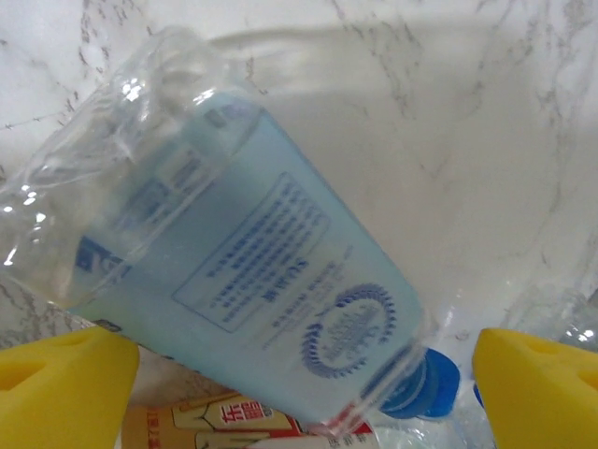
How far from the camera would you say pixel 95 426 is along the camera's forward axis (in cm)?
8.0

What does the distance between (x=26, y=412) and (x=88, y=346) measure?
17 mm

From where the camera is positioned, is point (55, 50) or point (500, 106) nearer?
point (55, 50)

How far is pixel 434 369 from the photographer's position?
168 mm

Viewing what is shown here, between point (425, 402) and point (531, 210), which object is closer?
point (425, 402)

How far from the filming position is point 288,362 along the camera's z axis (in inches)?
3.48

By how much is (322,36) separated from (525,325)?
242mm

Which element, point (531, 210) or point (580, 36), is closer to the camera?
point (580, 36)

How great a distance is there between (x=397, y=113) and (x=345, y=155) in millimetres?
27

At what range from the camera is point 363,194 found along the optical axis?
0.150 m

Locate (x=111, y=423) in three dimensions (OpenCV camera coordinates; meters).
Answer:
(-0.045, 0.048, 0.087)

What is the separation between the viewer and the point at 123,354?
3.59 inches

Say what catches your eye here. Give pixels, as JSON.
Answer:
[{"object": "blue-labelled bottle", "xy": [244, 271]}]

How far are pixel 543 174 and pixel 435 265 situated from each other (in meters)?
0.078

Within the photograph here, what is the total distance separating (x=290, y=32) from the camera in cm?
11.3

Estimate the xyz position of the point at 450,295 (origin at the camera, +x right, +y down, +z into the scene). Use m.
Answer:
(0.085, 0.040, 0.203)

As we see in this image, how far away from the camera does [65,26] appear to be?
0.295ft

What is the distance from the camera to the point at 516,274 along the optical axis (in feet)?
0.731
